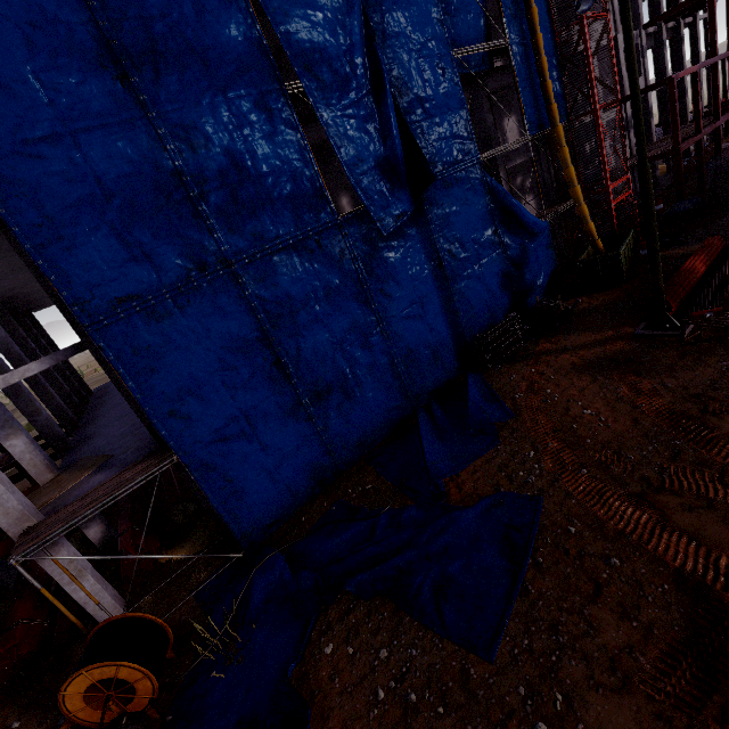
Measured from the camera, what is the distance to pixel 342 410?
13.1 metres

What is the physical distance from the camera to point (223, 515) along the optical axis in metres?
11.0

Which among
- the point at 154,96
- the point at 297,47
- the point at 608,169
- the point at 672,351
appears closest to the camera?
the point at 154,96

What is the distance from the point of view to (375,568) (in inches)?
352

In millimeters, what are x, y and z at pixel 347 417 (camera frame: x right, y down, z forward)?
(-599, 1922, 13227)

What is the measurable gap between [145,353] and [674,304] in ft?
59.7

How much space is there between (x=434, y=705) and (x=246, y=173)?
514 inches

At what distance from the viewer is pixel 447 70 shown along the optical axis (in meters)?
14.4

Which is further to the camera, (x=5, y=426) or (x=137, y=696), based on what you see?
(x=5, y=426)

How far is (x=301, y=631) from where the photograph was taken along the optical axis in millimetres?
8453

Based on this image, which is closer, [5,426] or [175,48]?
[175,48]

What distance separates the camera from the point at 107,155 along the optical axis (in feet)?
28.8

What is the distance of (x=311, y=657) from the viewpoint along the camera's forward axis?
7.88m

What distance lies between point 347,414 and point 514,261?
37.5 feet

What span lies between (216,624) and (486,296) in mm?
15615

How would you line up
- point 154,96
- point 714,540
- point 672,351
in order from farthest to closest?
point 672,351, point 154,96, point 714,540

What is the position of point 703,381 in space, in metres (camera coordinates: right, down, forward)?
(9.70, 0.47, 10.43)

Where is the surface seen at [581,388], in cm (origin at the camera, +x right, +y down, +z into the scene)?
(728, 82, 1223)

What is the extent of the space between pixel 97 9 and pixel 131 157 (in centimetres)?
318

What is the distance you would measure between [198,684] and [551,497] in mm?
9373

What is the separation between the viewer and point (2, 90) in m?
7.72

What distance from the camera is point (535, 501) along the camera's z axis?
9.07m

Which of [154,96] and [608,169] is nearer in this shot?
[154,96]
